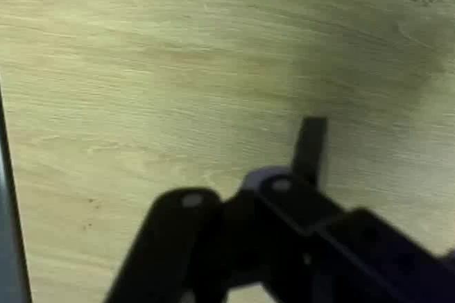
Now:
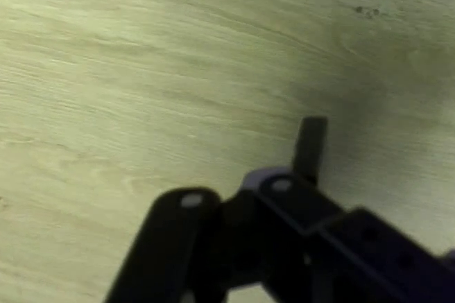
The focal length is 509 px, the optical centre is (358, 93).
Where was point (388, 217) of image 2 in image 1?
[450, 188]
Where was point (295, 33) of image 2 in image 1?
[355, 26]
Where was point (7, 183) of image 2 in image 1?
[97, 186]
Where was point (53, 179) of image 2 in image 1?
[138, 179]
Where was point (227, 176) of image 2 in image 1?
hidden
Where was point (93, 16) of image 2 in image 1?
[165, 27]
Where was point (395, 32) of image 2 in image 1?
[449, 16]
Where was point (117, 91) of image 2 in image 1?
[191, 93]
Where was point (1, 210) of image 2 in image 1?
[92, 211]
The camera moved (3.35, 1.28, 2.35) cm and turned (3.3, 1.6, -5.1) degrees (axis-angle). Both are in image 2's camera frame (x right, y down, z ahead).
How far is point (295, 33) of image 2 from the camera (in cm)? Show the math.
In image 1: (355, 26)
Lens distortion: small
Without the rotation = (355, 26) rotated by (-3.3, -1.6, 5.1) degrees = (345, 55)
Disparity in x = 345 - 295 = 50 px
Pixels from centre = 345 - 358 = -13 px
Depth = (focal length * move right - pixels from centre * move ahead) / disparity = (509 * 3.35 - (-13) * 2.35) / 50 = (1705.15 - (-30.55)) / 50 = 1735.7 / 50 = 34.7 cm
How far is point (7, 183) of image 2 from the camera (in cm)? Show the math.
In image 1: (97, 186)
Lens distortion: small
Without the rotation = (97, 186) rotated by (-3.3, -1.6, 5.1) degrees = (67, 193)
Disparity in x = 67 - 7 = 60 px
Pixels from centre = 67 - 358 = -291 px
Depth = (focal length * move right - pixels from centre * move ahead) / disparity = (509 * 3.35 - (-291) * 2.35) / 60 = (1705.15 - (-683.85)) / 60 = 2389 / 60 = 39.8 cm
